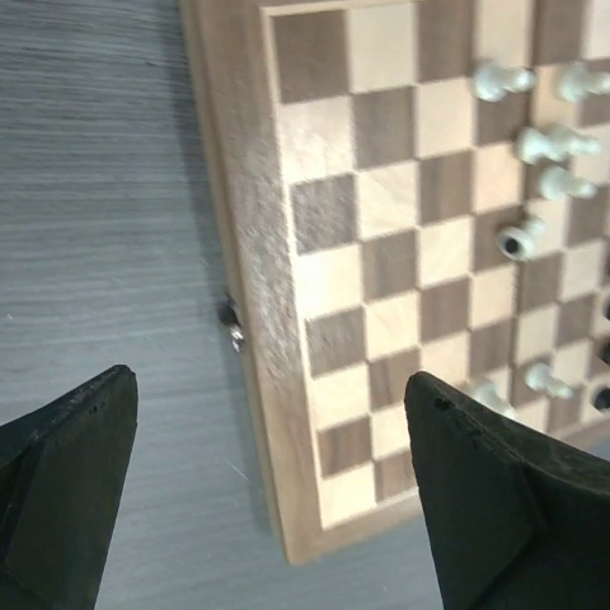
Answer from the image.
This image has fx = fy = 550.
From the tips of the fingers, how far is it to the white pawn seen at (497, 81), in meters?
Approximately 0.171 m
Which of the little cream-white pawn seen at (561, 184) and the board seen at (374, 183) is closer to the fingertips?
The board
